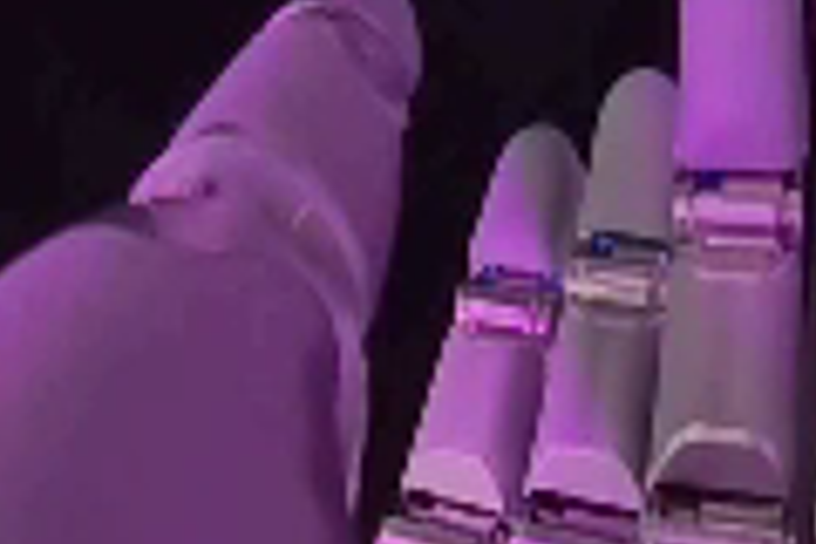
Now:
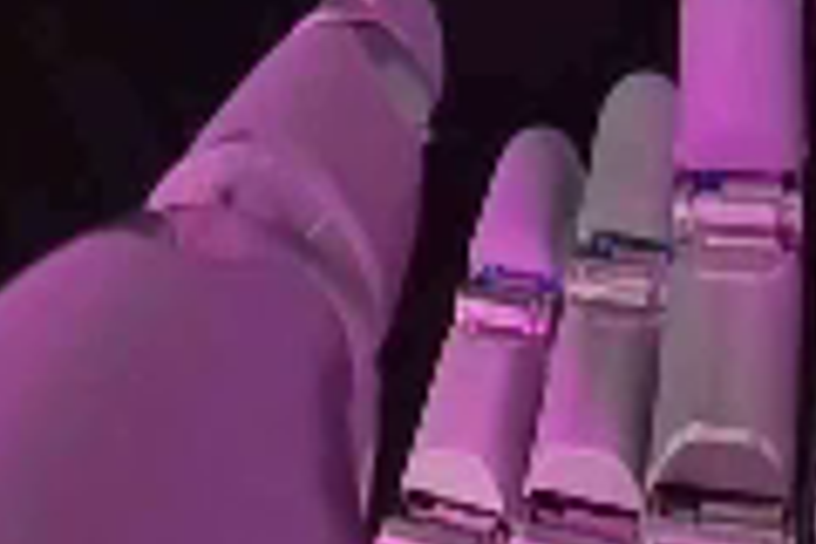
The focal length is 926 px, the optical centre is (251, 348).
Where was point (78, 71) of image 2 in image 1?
[81, 109]
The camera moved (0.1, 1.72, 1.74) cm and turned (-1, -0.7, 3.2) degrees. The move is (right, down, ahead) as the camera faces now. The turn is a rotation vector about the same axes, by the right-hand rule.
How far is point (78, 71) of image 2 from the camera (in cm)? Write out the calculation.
Same point in image 1: (81, 109)
Lens distortion: too large to triangulate
Estimated depth ~ 73.8 cm
